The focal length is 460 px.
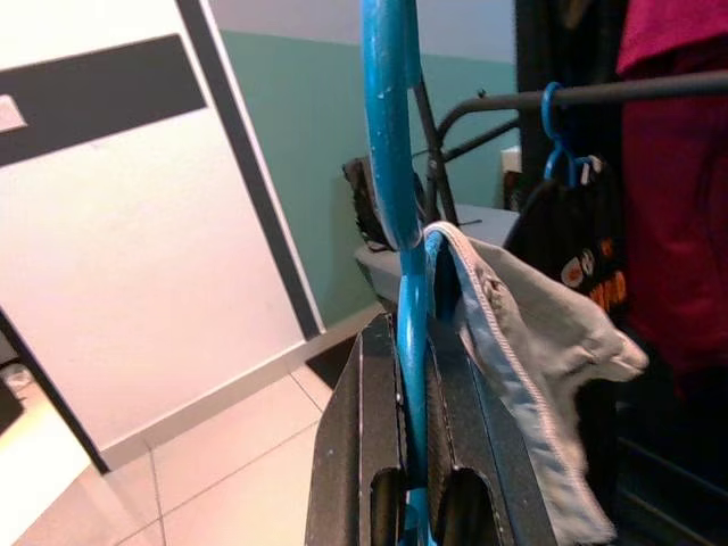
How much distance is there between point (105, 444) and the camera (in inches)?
54.74

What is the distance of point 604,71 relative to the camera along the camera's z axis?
1.524ft

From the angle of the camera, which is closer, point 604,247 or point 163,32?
point 604,247

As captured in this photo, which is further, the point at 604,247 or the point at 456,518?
the point at 604,247

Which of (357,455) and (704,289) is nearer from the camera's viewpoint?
(357,455)

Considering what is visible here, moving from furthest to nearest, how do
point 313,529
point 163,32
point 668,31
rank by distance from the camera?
point 163,32, point 668,31, point 313,529

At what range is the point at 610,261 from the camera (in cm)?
49.6

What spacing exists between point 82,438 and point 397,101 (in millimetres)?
1634

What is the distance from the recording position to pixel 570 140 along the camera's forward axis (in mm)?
465

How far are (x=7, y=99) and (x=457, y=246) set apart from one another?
1389mm

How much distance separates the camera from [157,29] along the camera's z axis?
121.9 centimetres

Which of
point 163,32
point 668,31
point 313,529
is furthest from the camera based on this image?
point 163,32

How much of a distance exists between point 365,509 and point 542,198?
16.90 inches

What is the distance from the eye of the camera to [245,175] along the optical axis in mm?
1420

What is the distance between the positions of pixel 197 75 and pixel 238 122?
16.4cm

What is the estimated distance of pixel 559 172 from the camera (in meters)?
0.464

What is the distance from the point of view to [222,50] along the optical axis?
1.304 m

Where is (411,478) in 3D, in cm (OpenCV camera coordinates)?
(0.8, 3.5, 7.4)

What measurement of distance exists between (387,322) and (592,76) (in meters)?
0.490

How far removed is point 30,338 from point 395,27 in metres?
1.508

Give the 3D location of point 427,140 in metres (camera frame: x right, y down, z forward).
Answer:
(0.084, -0.170, 0.622)

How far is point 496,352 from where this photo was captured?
11.5 cm

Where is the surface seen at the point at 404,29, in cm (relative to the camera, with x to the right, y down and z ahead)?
(0.6, -3.5, 6.8)
